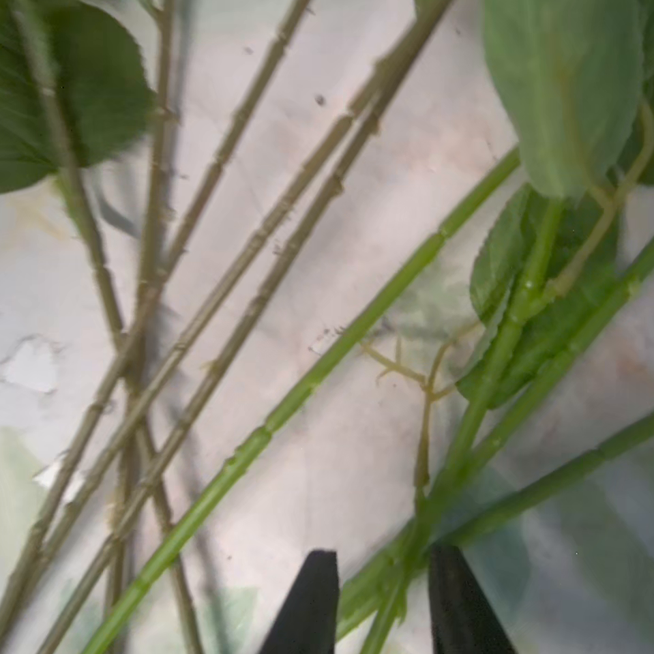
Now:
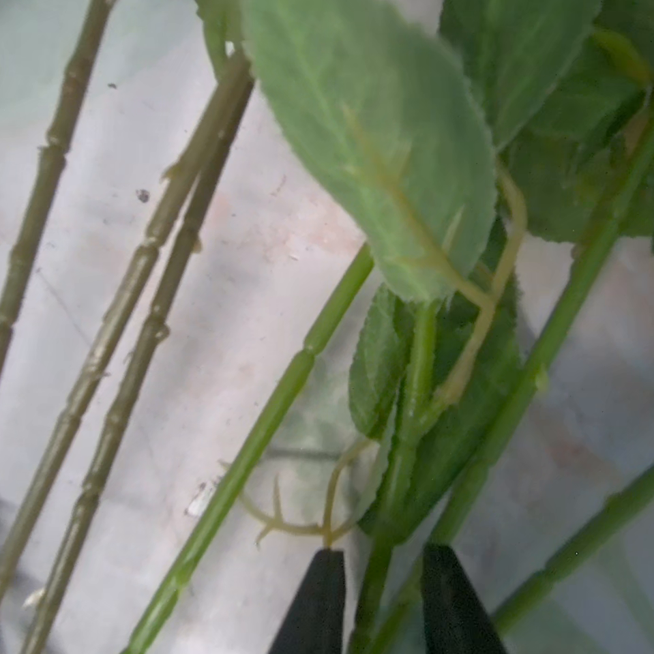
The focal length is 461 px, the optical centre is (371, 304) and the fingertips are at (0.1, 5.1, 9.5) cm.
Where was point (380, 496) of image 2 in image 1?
[485, 361]
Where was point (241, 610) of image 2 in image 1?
[339, 433]
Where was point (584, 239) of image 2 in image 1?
out of view
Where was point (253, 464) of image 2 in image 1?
[376, 317]
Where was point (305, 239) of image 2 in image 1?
[443, 156]
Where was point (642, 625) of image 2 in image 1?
out of view
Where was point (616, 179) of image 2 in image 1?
out of view
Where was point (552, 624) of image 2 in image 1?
[592, 500]
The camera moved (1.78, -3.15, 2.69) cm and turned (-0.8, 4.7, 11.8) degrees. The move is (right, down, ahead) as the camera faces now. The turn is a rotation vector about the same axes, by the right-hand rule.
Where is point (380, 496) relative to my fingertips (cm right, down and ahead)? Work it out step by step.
In image 1: (485, 361)
Lens distortion: small
Corrected for the turn = (485, 361) rotated by (0.8, -4.7, -11.8) degrees = (454, 333)
Parallax in y = 333 - 496 = -163 px
Pixels from centre = 333 - 304 = 29 px
Depth = (focal length * move down - pixels from centre * move ahead) / parallax = (461 * (-3.15) - 29 * 2.69) / (-163) = (-1452.15 - 78.01) / (-163) = -1530.16 / (-163) = 9.4 cm
Right of the camera: about 0.2 cm
Down from the camera: about 3.6 cm
Offset = (right, down, depth) - fingertips = (0.2, 3.6, 9.4) - (0.1, 5.1, 9.5) = (0.1, -1.5, -0.1) cm
Between the fingers? maybe
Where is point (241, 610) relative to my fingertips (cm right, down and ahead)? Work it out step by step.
In image 1: (339, 433)
Lens distortion: small
Corrected for the turn = (339, 433) rotated by (0.8, -4.7, -11.8) degrees = (328, 435)
Parallax in y = 435 - 610 = -175 px
Pixels from centre = 435 - 304 = 131 px
Depth = (focal length * move down - pixels from centre * move ahead) / parallax = (461 * (-3.15) - 131 * 2.69) / (-175) = (-1452.15 - 352.39) / (-175) = -1804.54 / (-175) = 10.3 cm
Right of the camera: about -2.9 cm
Down from the camera: about 6.4 cm
Offset = (right, down, depth) - fingertips = (-2.9, 6.4, 10.3) - (0.1, 5.1, 9.5) = (-3.0, 1.3, 0.8) cm
Between the fingers? maybe
